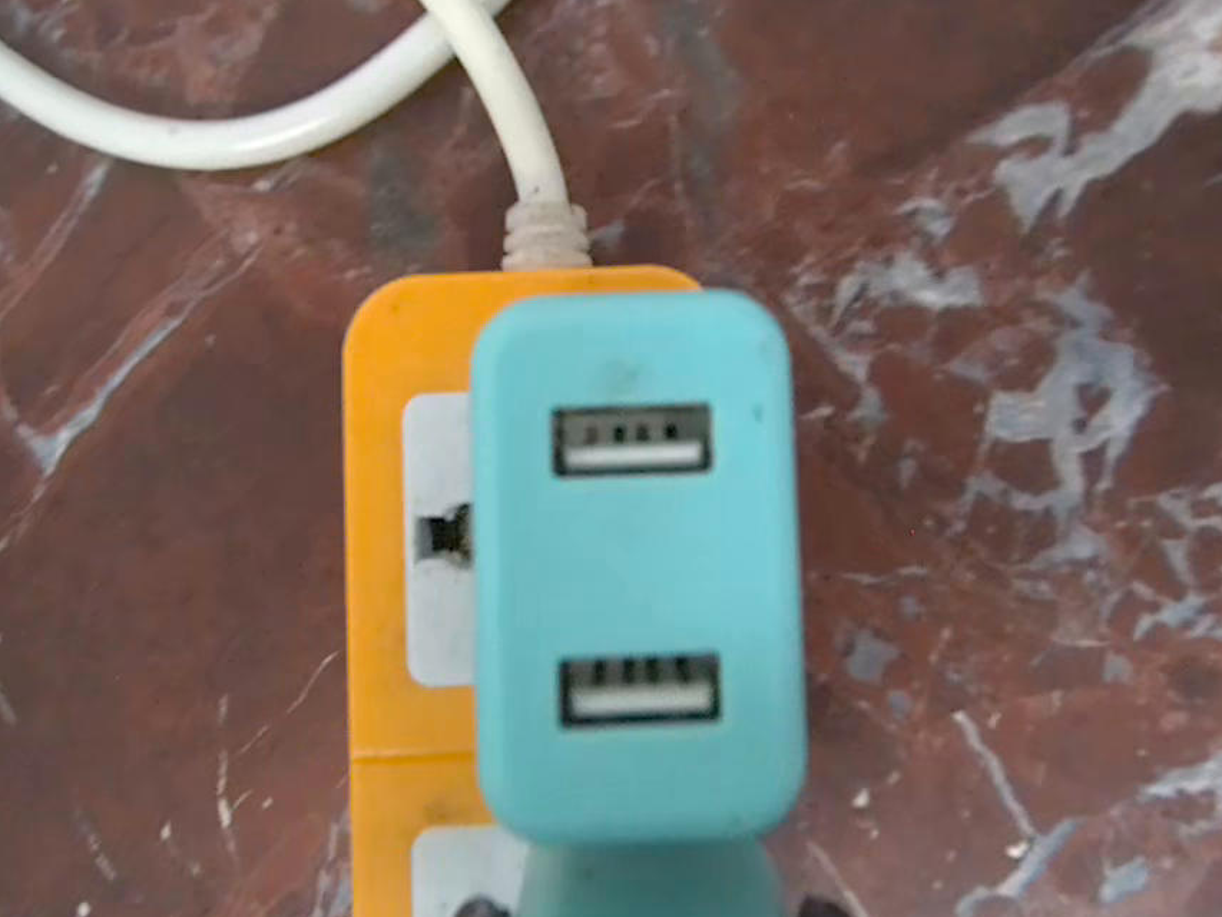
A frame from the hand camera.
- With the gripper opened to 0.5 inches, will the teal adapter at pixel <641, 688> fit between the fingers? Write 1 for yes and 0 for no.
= 0
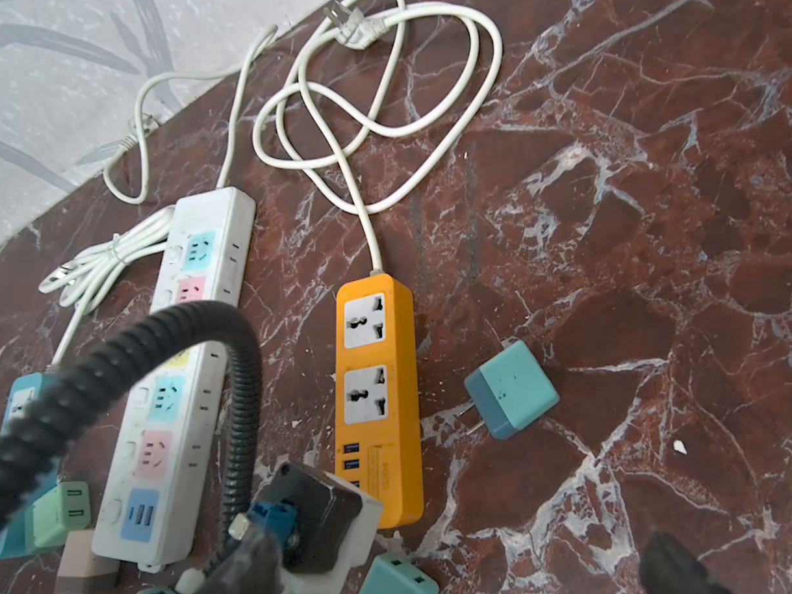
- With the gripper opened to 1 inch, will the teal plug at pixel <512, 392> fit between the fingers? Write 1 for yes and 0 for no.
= 0
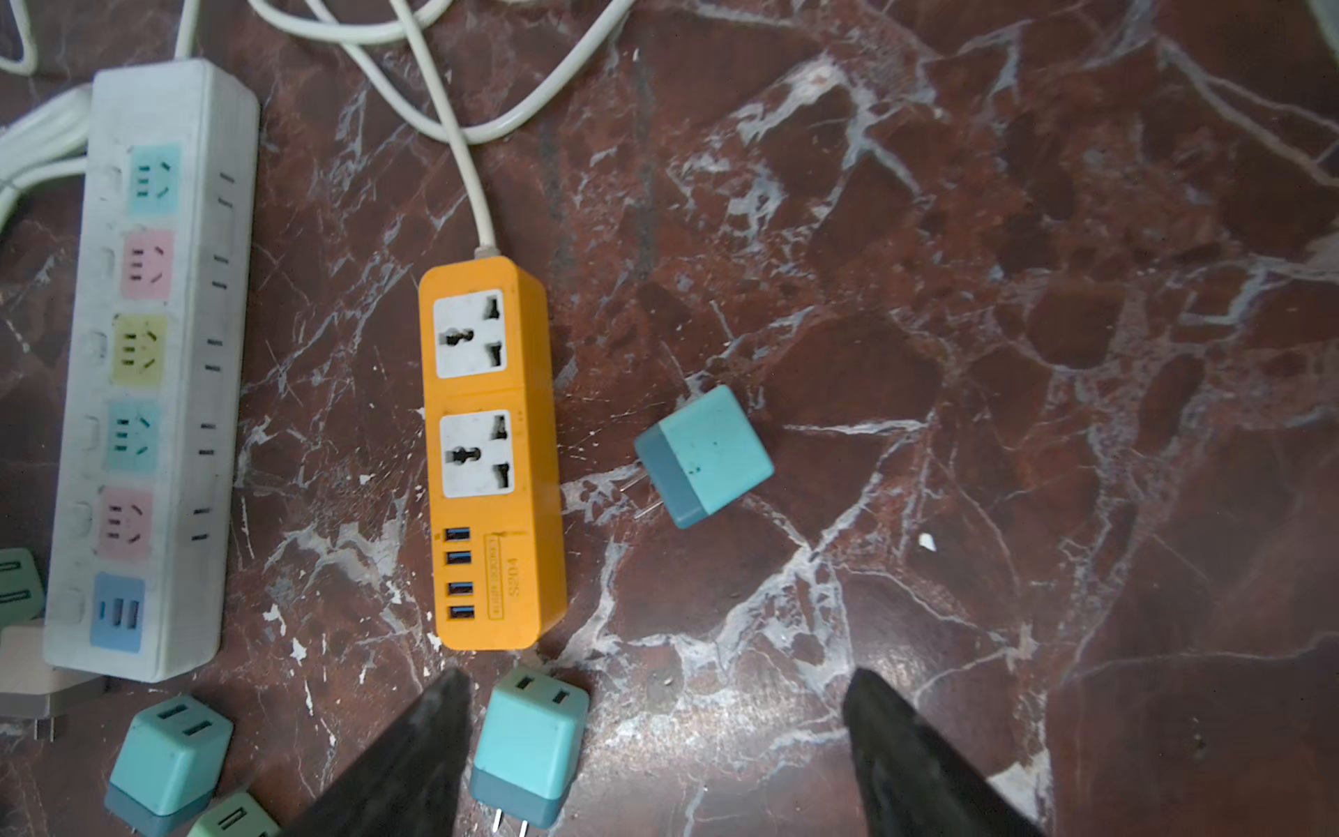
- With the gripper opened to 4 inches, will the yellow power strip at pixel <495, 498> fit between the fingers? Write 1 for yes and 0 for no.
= 1
